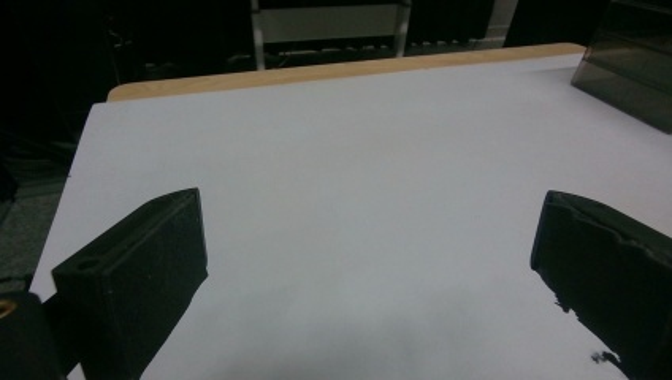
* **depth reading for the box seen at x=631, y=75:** 38.3cm
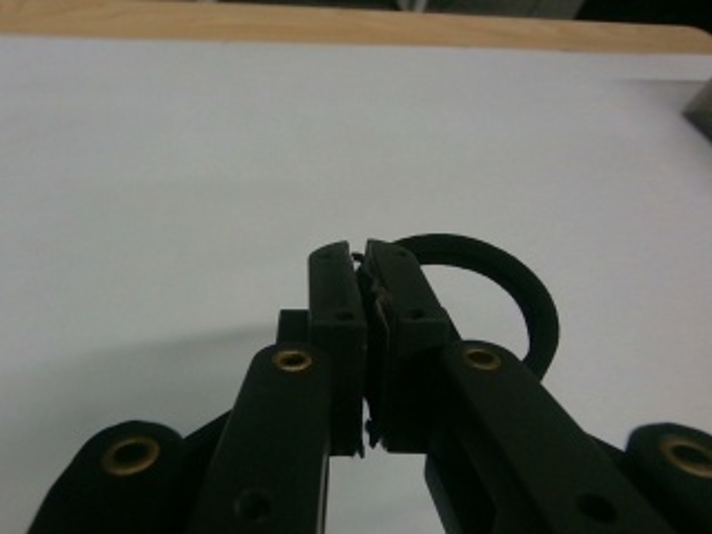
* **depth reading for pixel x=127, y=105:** 27.6cm
